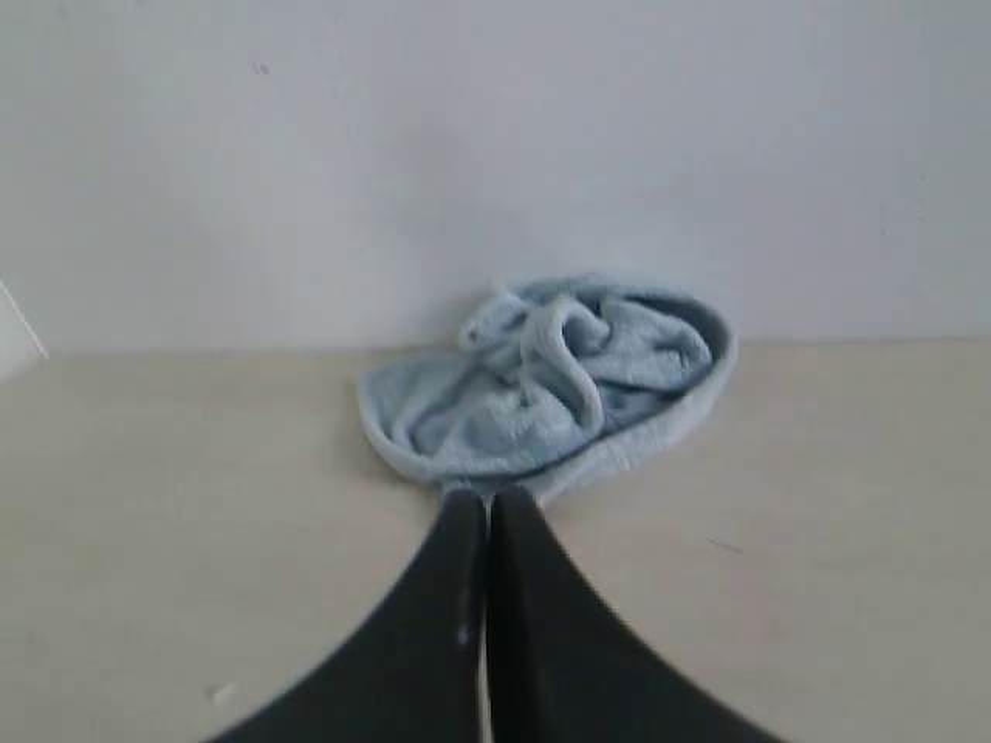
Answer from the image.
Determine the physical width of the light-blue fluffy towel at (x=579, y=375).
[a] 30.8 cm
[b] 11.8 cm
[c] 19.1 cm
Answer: [a]
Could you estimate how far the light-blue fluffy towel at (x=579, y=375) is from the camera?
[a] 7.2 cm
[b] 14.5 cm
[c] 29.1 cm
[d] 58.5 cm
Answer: [d]
